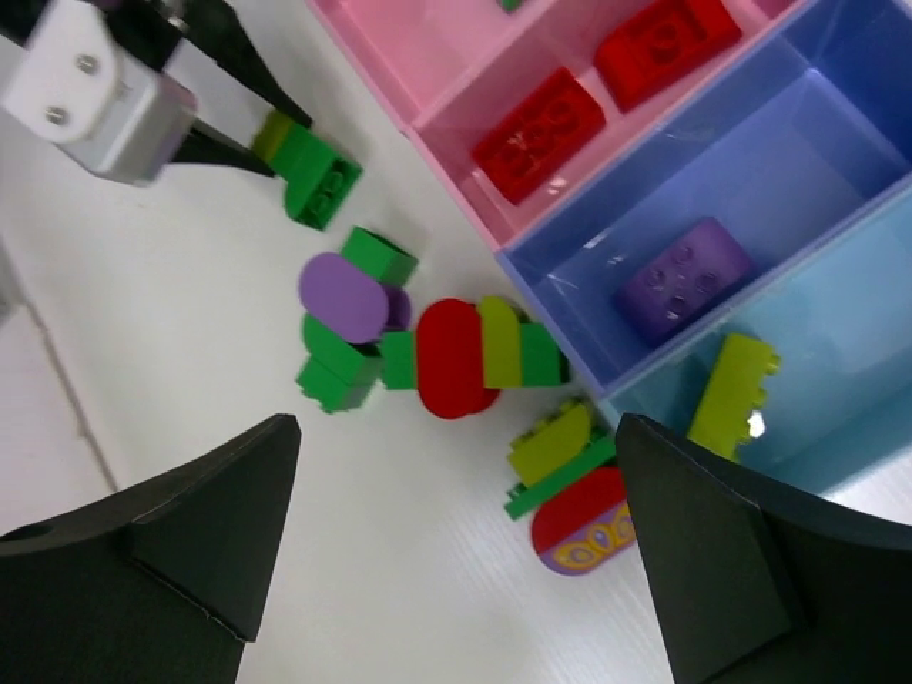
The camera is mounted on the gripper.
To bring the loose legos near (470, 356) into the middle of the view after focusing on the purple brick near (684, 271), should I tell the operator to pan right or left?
Left

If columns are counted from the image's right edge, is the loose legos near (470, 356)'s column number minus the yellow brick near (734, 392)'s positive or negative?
Positive

